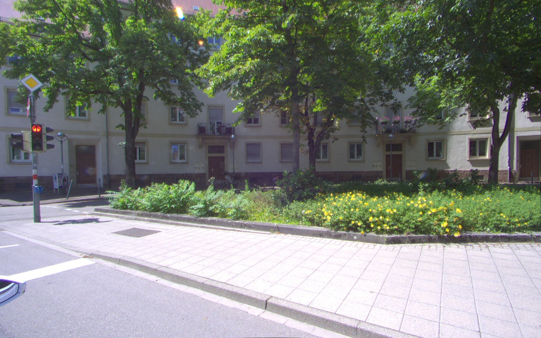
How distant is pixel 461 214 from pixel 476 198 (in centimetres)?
121

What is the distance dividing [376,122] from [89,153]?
22.7 m

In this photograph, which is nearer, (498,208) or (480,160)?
(498,208)

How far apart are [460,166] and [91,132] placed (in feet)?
93.3

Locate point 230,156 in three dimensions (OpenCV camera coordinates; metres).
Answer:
(-3.49, -1.48, 23.63)

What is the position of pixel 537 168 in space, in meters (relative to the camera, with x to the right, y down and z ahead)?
(20.26, -0.41, 21.01)

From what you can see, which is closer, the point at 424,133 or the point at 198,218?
the point at 198,218

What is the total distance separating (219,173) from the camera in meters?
23.7

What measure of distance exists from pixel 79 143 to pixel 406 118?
83.2 feet

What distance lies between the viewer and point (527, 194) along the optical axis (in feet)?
21.6

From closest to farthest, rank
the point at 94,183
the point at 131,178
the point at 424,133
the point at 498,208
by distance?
the point at 498,208
the point at 131,178
the point at 94,183
the point at 424,133

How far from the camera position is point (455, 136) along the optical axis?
883 inches

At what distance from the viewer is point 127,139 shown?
703 inches

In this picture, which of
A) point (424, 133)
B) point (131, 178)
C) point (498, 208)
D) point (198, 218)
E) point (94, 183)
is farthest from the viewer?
point (424, 133)

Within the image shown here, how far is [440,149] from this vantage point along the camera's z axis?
23293mm

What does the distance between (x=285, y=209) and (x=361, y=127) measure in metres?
19.1

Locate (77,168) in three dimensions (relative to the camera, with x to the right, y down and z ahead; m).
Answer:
(-14.14, -0.39, 20.21)

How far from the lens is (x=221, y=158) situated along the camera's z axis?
2369 centimetres

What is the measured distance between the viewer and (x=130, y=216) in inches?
347

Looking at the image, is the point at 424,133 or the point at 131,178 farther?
the point at 424,133

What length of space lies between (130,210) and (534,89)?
535 inches

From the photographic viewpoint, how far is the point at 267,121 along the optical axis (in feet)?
79.0

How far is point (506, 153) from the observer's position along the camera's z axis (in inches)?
835
